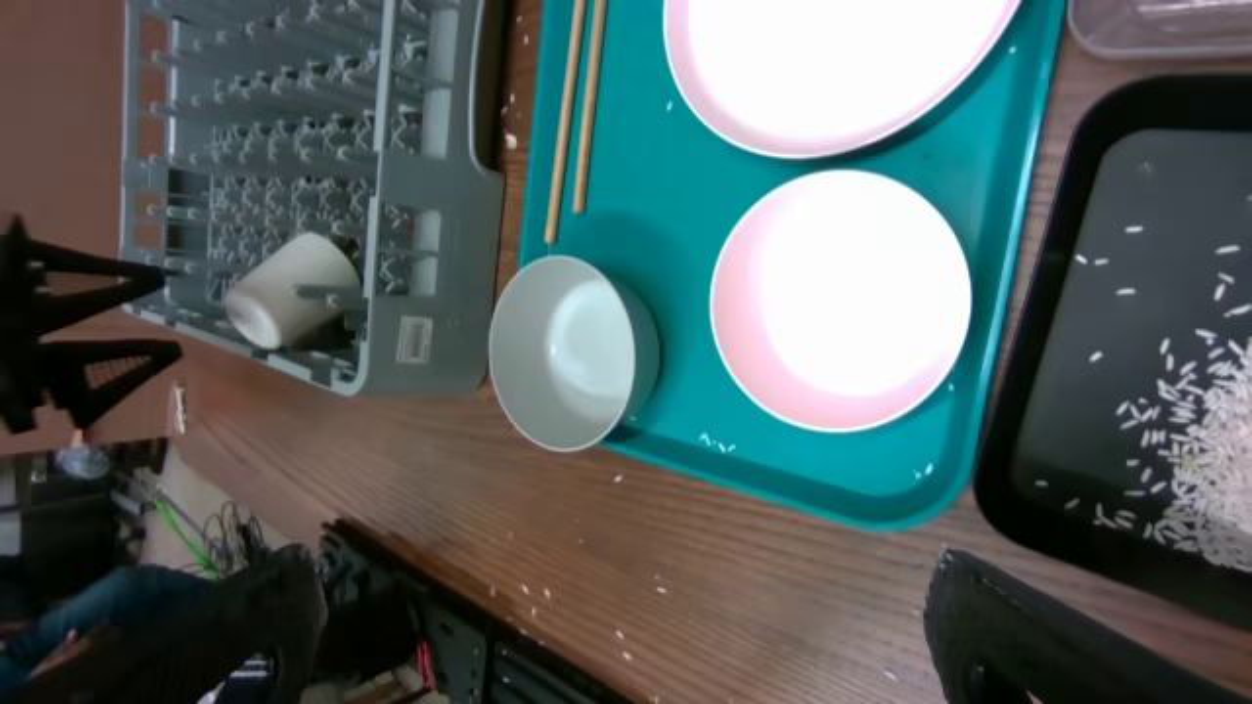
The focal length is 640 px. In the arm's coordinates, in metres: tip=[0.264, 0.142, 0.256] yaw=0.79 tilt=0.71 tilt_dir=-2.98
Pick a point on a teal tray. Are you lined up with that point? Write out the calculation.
Teal tray: at (675, 182)
Spot straight below the gripper: (926, 407)
Offset right in the picture ≈ -0.146 m
Offset up in the picture ≈ 0.127 m
Picture right, in the arm's axes = (cos(yaw), sin(yaw)) = (cos(0.79), sin(0.79)) = (0.704, 0.710)
Picture up, in the arm's axes = (-sin(yaw), cos(yaw)) = (-0.710, 0.704)
Move = offset right * picture right + offset up * picture up = -0.146 * (0.704, 0.710) + 0.127 * (-0.710, 0.704) = (-0.193, -0.014) m
Goal = tip + move = (0.264, 0.142) + (-0.193, -0.014) = (0.071, 0.128) m
Length of the move = sqrt((-0.193)^2 + (-0.014)^2) = 0.194 m
Lined up (within 0.02 m)? 0.194 >= 0.02, so no
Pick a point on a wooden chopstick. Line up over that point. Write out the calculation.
Wooden chopstick: at (554, 225)
Spot straight below the gripper: (926, 407)
Offset right in the picture ≈ -0.243 m
Offset up in the picture ≈ 0.109 m
Picture right, in the arm's axes = (cos(yaw), sin(yaw)) = (cos(0.79), sin(0.79)) = (0.704, 0.710)
Picture up, in the arm's axes = (-sin(yaw), cos(yaw)) = (-0.710, 0.704)
Move = offset right * picture right + offset up * picture up = -0.243 * (0.704, 0.710) + 0.109 * (-0.710, 0.704) = (-0.248, -0.096) m
Goal = tip + move = (0.264, 0.142) + (-0.248, -0.096) = (0.016, 0.046) m
Length of the move = sqrt((-0.248)^2 + (-0.096)^2) = 0.266 m
Lined up to begin with (within 0.02 m)? 0.266 >= 0.02, so no
